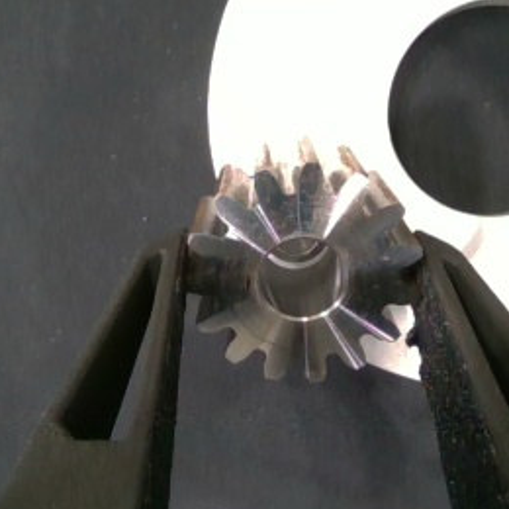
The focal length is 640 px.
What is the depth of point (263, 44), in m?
0.152
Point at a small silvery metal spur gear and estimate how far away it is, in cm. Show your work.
Location: (306, 249)
Edges: (190, 255), (409, 265)
Size in pixels = √((409 − 190)² + (265 − 255)²) = 219 px
True size ≈ 4.0 cm
Depth = focal length × true size ÷ size in pixels = 640 × 4.0 ÷ 219 = 11.7 cm
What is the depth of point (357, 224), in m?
0.112
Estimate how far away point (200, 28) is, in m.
0.162
